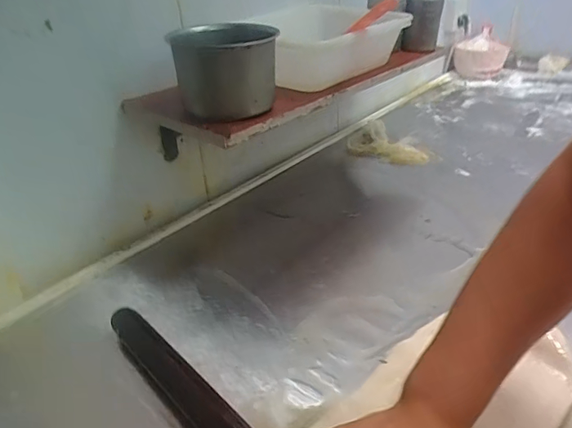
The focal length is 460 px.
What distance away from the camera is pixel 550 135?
96.2 centimetres

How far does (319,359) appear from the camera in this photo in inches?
18.80

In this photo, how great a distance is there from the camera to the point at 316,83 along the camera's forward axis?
25.74 inches

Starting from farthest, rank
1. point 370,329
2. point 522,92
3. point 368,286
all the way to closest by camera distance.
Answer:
point 522,92, point 368,286, point 370,329

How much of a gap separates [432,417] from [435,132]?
0.822 metres

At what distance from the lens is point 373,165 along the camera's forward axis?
90.4cm

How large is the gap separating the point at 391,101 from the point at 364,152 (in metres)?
0.323

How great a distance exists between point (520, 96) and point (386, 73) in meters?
0.707

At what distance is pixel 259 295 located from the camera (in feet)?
1.902

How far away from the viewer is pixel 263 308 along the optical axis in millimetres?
558

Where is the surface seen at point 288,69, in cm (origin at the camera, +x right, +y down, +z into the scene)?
(0.4, -18.5, 58.8)

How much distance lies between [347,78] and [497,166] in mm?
359

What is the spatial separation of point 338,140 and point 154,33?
47.8cm

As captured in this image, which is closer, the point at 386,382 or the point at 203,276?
the point at 386,382

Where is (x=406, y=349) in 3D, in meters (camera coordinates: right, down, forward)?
(0.122, 0.137, 0.464)

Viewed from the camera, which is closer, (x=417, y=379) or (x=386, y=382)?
(x=417, y=379)

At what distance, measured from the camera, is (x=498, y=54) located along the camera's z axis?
1.374 meters

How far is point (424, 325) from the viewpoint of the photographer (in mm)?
506

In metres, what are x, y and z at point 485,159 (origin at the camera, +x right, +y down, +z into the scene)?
(0.388, -0.106, 0.890)

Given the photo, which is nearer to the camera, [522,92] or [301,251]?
[301,251]

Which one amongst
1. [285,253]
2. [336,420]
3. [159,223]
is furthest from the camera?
[159,223]

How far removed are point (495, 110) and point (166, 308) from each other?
976mm

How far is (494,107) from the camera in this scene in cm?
118.0
